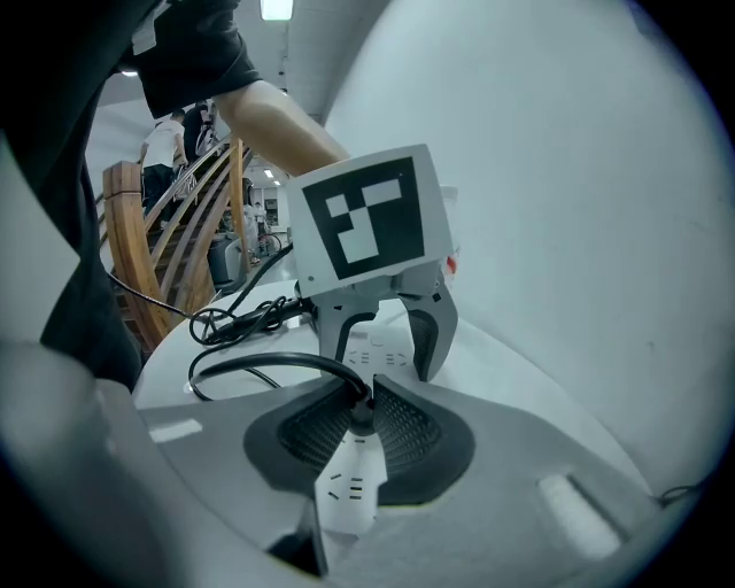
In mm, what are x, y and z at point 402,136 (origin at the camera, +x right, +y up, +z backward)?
(119, 499, -443)

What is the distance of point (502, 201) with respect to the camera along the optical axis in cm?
22.9

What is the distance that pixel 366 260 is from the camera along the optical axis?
0.091 m

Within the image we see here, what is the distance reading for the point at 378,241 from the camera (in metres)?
0.086

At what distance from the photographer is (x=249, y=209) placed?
2.459 m

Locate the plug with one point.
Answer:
[361, 415]

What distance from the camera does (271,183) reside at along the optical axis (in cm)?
352.3

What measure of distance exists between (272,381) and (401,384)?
0.521 feet

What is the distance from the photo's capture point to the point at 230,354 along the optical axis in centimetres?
21.1

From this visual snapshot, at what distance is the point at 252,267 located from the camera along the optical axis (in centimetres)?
256.9

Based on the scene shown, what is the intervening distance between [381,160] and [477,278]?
1.040 feet

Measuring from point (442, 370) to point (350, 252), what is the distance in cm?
20.6

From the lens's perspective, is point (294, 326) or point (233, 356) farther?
point (294, 326)

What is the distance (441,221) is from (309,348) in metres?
0.233

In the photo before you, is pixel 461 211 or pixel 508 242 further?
pixel 461 211

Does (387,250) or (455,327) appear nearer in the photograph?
(387,250)

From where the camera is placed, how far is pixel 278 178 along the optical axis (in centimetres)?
350.8

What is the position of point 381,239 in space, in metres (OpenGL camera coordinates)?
(0.008, 0.026, -0.086)
